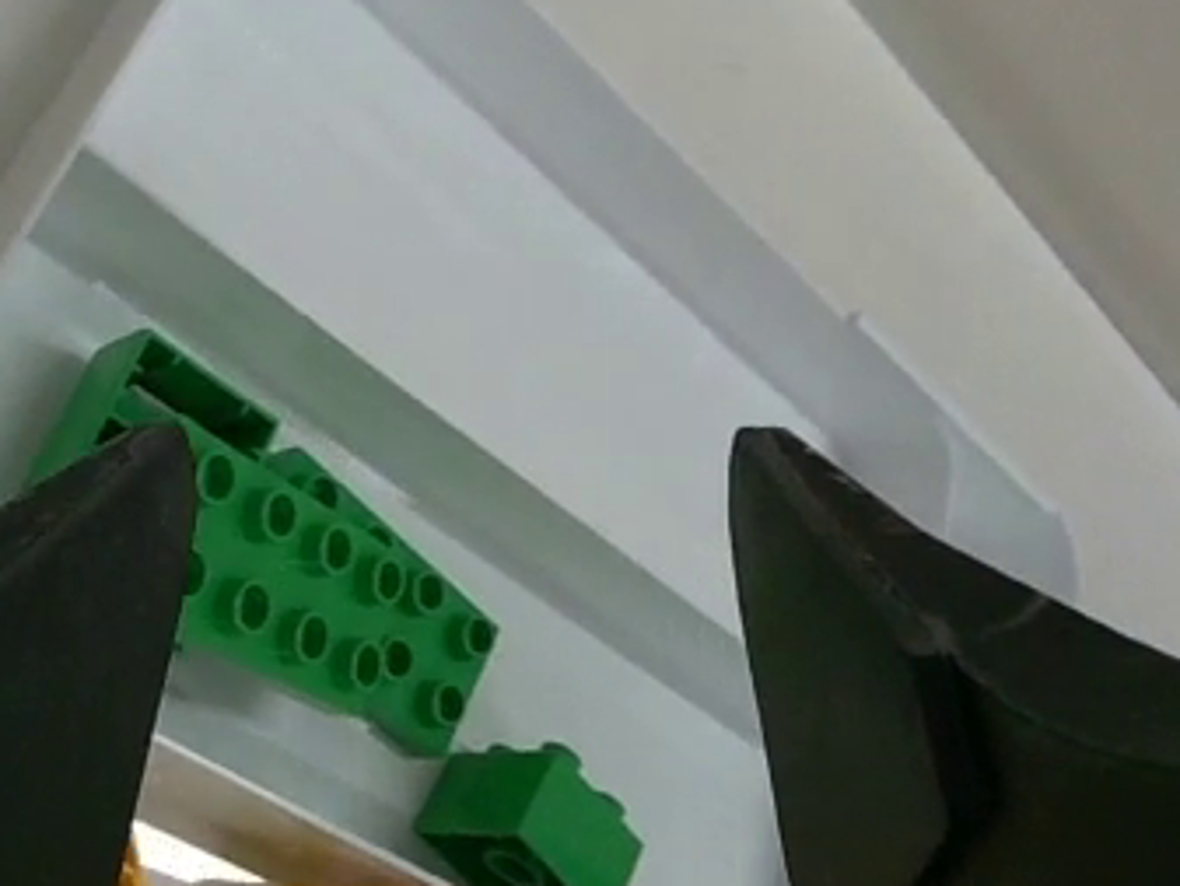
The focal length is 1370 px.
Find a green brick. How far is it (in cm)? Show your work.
Pixel: (530, 831)
Opposite edges: (441, 774), (629, 881)
Size in pixels = √((629 − 441)² + (881 − 774)²) = 216 px
Physical size ≈ 4.3 cm
Distance from the camera = focal length × physical size / size in pixels = 1370 × 4.3 / 216 = 27.3 cm
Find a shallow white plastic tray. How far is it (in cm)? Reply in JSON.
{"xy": [327, 162], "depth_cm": 30.7}
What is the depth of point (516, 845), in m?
0.26
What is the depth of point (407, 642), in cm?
27.1
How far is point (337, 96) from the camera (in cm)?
31.4
